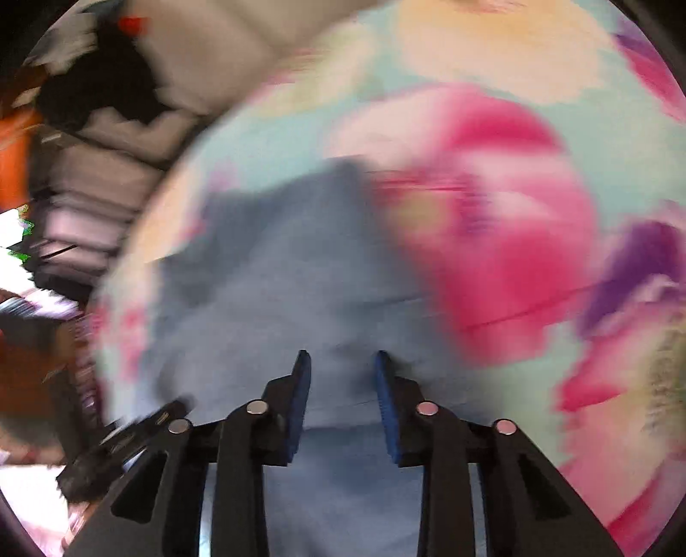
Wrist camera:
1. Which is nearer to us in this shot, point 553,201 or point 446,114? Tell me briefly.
I'd say point 553,201.
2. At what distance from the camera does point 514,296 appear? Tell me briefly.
It's about 11.0 cm away.
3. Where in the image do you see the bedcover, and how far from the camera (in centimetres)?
492,214, 12.0 cm
